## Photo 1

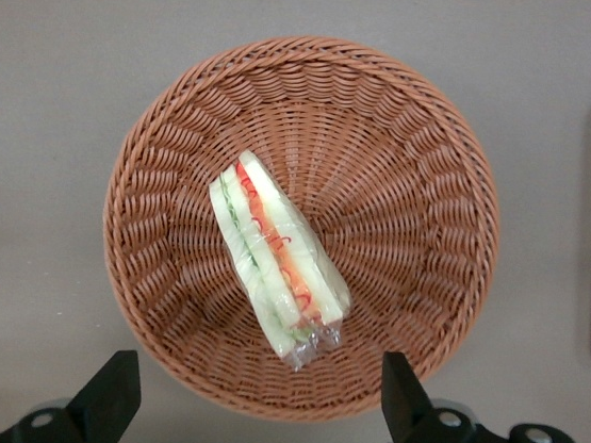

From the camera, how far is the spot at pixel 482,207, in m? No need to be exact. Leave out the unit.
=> 0.30
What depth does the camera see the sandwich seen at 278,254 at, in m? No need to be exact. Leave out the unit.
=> 0.26
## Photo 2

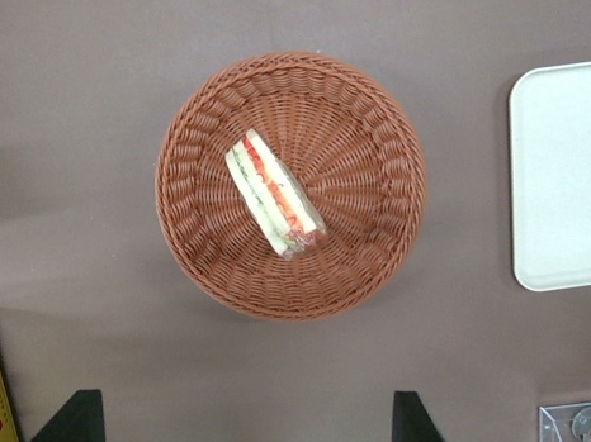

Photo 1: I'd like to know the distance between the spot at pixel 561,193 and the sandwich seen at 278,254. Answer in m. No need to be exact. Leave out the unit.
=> 0.26
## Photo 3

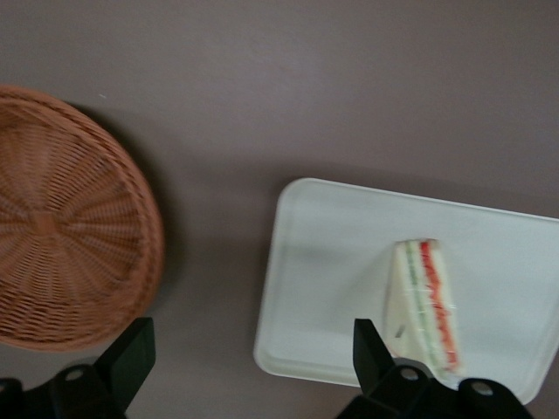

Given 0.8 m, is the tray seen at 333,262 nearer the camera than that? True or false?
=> true
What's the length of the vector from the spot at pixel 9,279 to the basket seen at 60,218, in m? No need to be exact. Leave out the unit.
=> 0.11
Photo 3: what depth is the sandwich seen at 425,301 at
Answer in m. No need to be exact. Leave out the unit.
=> 0.35
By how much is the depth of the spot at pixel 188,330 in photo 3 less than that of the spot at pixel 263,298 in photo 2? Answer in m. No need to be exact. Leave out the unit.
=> 0.13
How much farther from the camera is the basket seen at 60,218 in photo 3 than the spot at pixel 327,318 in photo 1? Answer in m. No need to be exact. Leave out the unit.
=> 0.15
